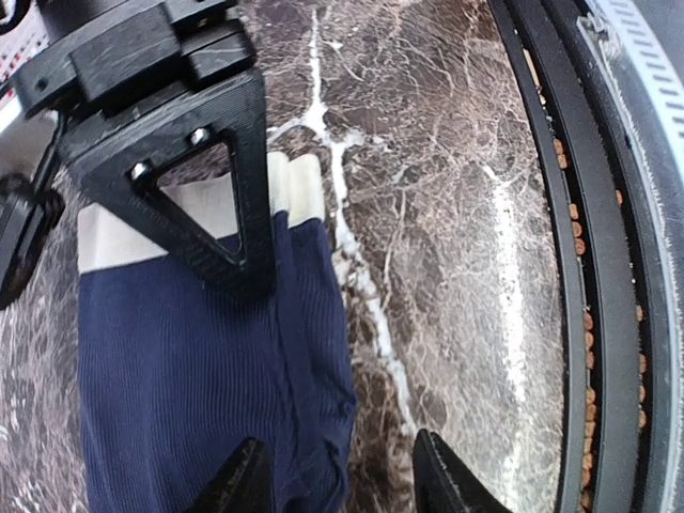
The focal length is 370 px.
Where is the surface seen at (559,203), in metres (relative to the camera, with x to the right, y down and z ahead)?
(0.105, -0.025, 0.146)

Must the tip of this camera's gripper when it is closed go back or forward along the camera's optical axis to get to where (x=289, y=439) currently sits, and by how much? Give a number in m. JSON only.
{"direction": "forward", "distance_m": 0.044}

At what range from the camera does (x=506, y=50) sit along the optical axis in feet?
0.58

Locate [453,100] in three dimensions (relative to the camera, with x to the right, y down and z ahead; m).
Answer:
(0.063, -0.082, 0.172)

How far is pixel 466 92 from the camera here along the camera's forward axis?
172mm

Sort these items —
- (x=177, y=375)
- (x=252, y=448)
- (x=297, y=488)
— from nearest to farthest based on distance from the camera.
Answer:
(x=252, y=448)
(x=297, y=488)
(x=177, y=375)

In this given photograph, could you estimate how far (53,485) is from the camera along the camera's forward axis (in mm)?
156

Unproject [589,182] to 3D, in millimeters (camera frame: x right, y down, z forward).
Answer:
(124, -37, 145)

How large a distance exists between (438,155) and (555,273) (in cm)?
7.6

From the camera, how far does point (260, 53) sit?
21.1 cm

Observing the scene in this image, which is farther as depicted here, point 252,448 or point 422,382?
point 422,382

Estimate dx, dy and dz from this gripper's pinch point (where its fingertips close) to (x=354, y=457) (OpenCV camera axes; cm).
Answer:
(0.6, 2.8, 4.3)

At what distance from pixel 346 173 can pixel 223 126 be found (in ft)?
0.25

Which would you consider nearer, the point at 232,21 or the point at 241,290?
the point at 232,21

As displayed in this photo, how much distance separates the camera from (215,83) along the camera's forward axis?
9.9 cm

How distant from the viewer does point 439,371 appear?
0.14 m

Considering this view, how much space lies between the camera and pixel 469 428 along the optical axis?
0.425 ft

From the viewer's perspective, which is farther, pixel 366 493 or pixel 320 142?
pixel 320 142

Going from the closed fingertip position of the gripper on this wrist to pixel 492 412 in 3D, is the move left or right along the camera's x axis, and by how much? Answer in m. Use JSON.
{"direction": "right", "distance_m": 0.062}

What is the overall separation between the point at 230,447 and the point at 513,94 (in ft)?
0.73

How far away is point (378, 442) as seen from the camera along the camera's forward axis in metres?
0.14

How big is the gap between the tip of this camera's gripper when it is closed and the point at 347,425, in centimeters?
4.5

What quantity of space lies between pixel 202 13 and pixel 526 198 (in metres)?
0.15

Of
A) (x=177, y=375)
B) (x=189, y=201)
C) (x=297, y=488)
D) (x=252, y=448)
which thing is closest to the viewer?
(x=252, y=448)

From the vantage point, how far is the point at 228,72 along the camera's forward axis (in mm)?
96

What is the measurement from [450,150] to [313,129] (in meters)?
0.07

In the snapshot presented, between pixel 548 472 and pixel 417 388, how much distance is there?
71mm
